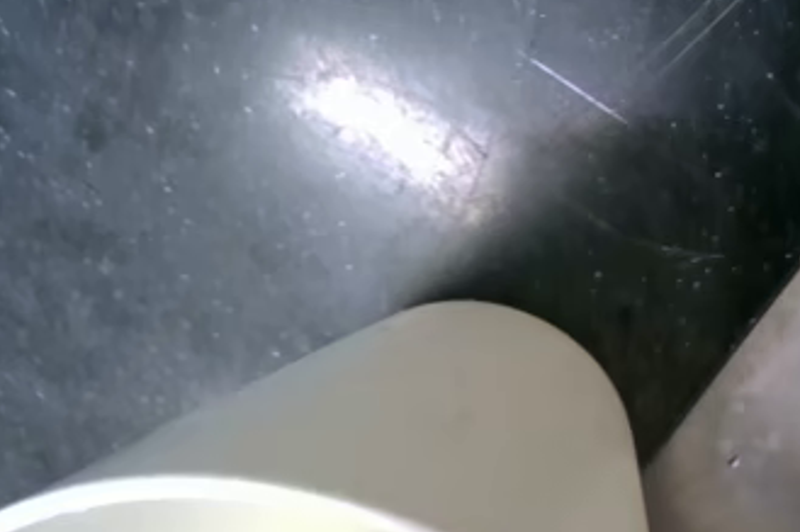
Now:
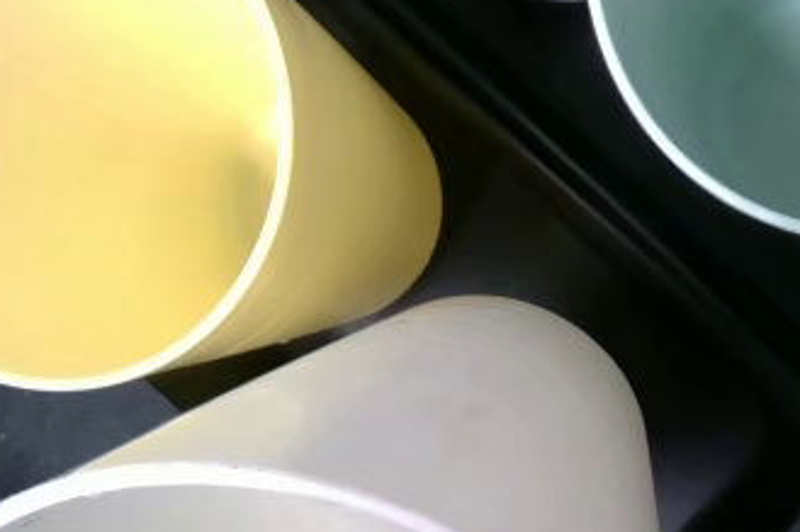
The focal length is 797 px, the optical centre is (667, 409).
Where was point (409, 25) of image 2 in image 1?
out of view
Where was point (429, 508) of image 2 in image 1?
moved
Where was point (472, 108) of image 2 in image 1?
out of view
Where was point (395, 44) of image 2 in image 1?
out of view
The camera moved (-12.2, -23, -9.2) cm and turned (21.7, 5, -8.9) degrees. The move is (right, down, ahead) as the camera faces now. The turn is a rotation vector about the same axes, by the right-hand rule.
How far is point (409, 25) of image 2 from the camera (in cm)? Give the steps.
In image 1: out of view, so can't triangulate
Depth ≈ 19.1 cm
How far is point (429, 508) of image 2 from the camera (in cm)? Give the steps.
In image 1: it moved, so can't triangulate
Depth ≈ 7.1 cm
